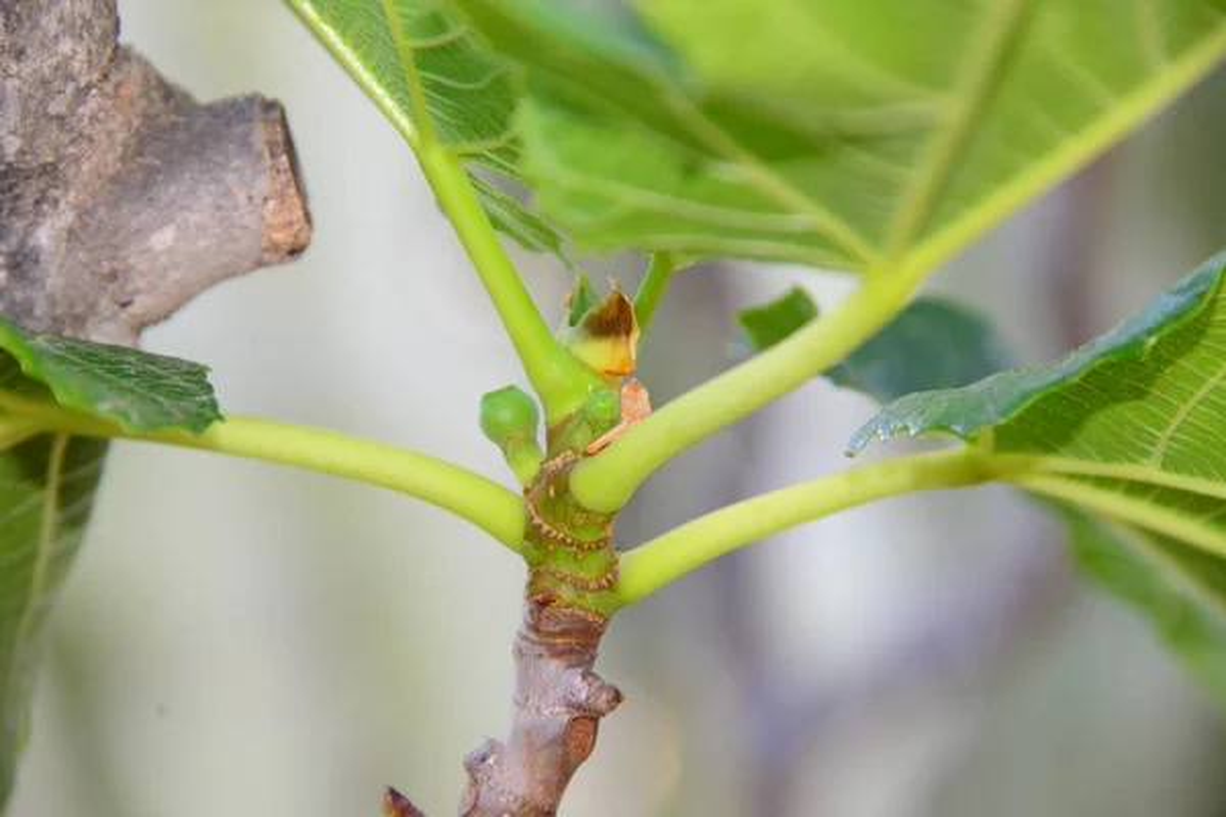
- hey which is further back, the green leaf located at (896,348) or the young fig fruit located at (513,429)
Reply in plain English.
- the green leaf
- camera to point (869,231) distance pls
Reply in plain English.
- Maybe 7.1 in.
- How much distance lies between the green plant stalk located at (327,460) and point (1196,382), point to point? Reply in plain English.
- About 4.0 in.
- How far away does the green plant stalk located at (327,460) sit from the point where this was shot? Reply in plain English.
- Looks like 8.0 in.
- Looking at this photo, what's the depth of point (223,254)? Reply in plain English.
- I'd say 8.7 in.
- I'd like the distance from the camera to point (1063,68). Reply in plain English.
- Its depth is about 6.5 in.
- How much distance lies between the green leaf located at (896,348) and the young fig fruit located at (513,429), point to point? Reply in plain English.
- Straight line: 4.9 in.
